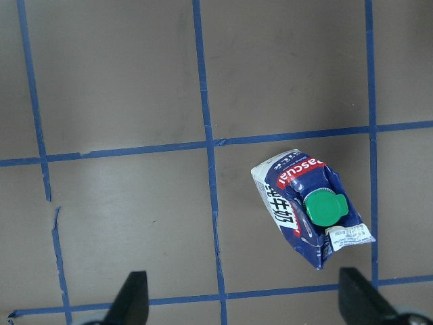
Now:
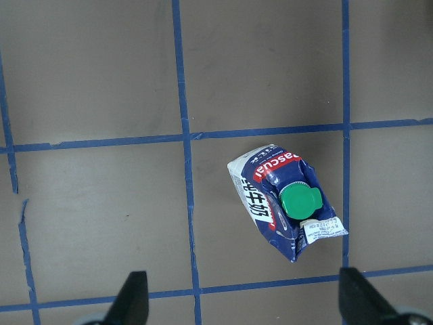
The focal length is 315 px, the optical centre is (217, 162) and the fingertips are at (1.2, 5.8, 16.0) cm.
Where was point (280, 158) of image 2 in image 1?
[304, 164]
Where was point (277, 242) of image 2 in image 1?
[303, 249]
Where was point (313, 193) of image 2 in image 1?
[338, 200]
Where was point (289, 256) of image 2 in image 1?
[315, 264]
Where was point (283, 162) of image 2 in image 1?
[307, 169]
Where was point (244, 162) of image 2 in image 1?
[267, 168]
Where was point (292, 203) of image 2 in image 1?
[317, 209]
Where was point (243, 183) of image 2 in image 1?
[267, 189]
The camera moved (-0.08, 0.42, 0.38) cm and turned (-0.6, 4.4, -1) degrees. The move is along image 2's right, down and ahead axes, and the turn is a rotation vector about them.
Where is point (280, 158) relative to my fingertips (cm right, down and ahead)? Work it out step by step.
In image 1: (304, 164)
Lens distortion: small
Corrected for the turn = (304, 164) rotated by (0.6, -4.4, 1) degrees = (278, 162)
Shift in y = 162 - 158 = 4 px, too small to triangulate
Depth by eye ≈ 30.4 cm
Right of the camera = (x - centre x) * depth / focal length = (280 - 217) * 30.4 / 315 = 6.1 cm
Down from the camera = (y - centre y) * depth / focal length = (158 - 162) * 30.4 / 315 = -0.4 cm
From the fingertips = (right, down, depth) - fingertips = (6.1, -0.4, 30.4) - (1.2, 5.8, 16.0) = (4.9, -6.2, 14.4) cm
Between the fingers? no
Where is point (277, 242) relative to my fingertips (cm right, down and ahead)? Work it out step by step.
In image 1: (303, 249)
Lens distortion: small
Corrected for the turn = (303, 249) rotated by (0.6, -4.4, 1) degrees = (276, 245)
Shift in y = 245 - 242 = 3 px, too small to triangulate
Depth by eye ≈ 30.9 cm
Right of the camera = (x - centre x) * depth / focal length = (277 - 217) * 30.9 / 315 = 5.9 cm
Down from the camera = (y - centre y) * depth / focal length = (242 - 162) * 30.9 / 315 = 7.8 cm
From the fingertips = (right, down, depth) - fingertips = (5.9, 7.8, 30.9) - (1.2, 5.8, 16.0) = (4.7, 2.0, 14.9) cm
Between the fingers? no
